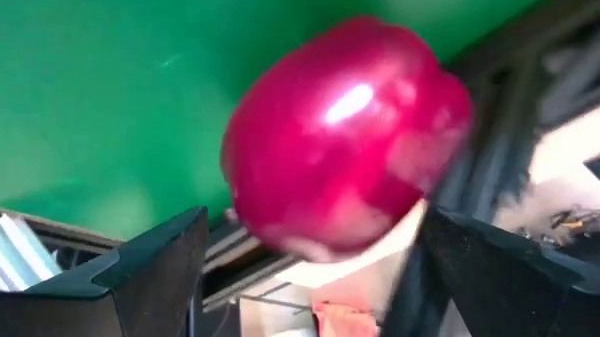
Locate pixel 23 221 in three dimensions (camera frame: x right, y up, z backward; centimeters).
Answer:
(-14.4, -2.8, -16.6)

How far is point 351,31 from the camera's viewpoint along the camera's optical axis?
10.0cm

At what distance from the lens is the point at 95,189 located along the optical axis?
0.176 metres

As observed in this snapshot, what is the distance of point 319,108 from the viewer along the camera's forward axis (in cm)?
9.2

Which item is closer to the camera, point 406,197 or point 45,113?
point 406,197

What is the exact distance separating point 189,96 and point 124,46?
0.031m

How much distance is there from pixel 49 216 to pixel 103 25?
5.36 inches

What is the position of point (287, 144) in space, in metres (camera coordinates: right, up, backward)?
(-0.004, 0.007, -0.096)

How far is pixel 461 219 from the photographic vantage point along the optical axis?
0.092 metres

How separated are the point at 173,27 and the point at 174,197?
0.352ft

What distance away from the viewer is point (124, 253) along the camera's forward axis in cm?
7.1

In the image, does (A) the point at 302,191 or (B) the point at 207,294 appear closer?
(A) the point at 302,191

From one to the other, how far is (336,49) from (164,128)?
93 mm

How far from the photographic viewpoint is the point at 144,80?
13.0cm

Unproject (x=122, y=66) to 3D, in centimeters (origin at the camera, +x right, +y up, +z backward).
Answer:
(-6.8, 3.9, -12.3)

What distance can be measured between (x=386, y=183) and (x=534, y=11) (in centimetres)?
10.0

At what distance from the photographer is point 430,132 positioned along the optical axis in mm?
103

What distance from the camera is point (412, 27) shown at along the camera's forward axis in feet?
0.432

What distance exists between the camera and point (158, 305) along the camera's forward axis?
0.074 m

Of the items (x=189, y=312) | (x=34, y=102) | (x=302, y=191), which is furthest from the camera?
(x=189, y=312)

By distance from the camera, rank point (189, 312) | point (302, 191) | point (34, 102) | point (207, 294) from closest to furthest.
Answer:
point (302, 191) < point (34, 102) < point (189, 312) < point (207, 294)

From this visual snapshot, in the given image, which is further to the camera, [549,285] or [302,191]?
[302,191]
